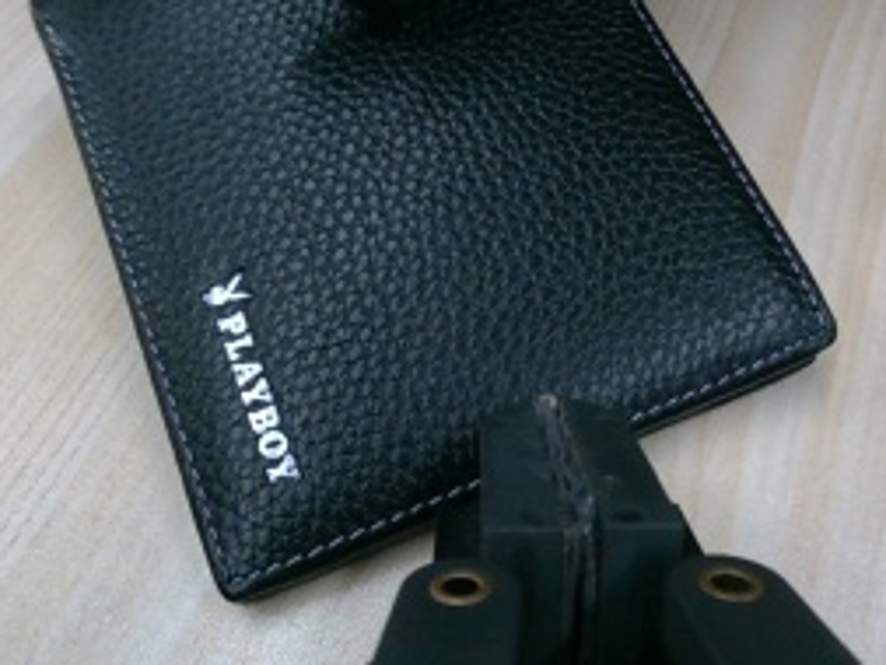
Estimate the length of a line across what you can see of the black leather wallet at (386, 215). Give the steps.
Real size ≈ 9.8 cm
Opposite edges: (132, 297), (709, 112)
Size in pixels = √((709 − 132)² + (297 − 112)²) = 606 px
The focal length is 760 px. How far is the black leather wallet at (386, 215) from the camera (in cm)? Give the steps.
Depth = focal length × real size / size in pixels = 760 × 9.8 / 606 = 12.3 cm
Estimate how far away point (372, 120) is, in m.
0.13
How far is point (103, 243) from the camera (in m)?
0.14
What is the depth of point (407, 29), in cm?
13.3
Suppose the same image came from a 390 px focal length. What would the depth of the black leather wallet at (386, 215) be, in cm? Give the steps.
Depth = focal length × real size / size in pixels = 390 × 9.8 / 606 = 6.3 cm
